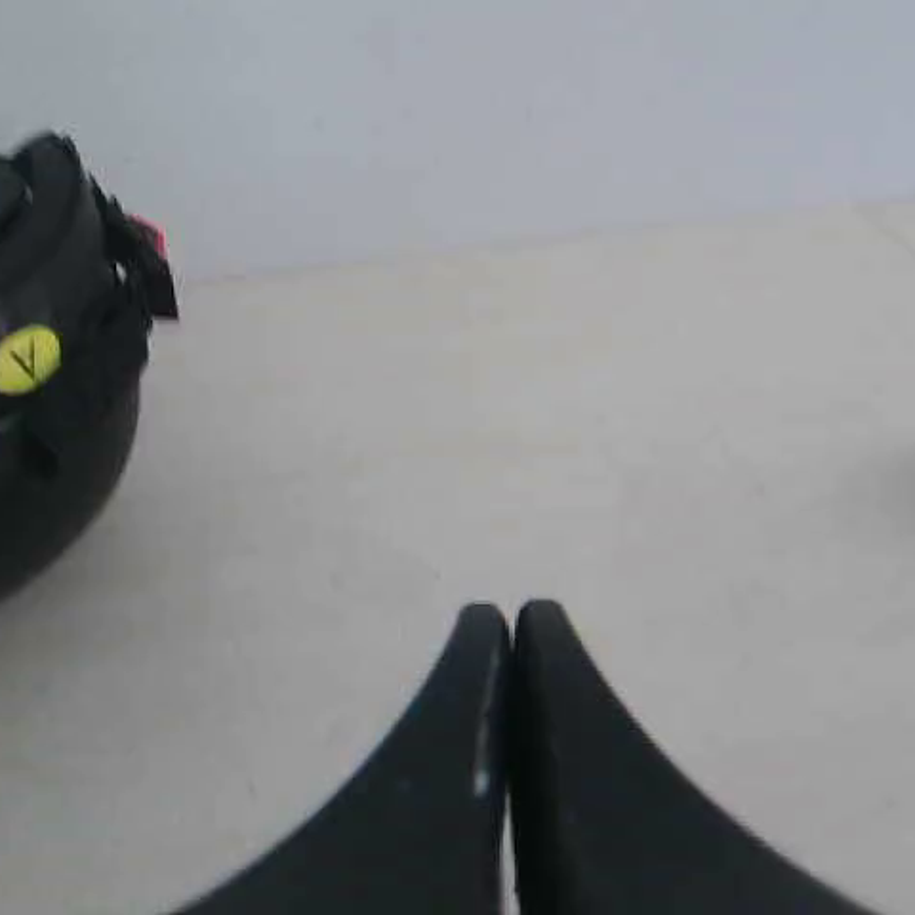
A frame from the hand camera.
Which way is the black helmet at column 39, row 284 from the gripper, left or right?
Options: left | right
left

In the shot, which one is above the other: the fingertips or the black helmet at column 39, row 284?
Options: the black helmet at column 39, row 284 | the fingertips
the black helmet at column 39, row 284

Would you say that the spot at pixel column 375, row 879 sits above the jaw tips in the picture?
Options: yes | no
no

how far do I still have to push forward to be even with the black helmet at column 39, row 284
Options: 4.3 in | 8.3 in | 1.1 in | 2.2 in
8.3 in

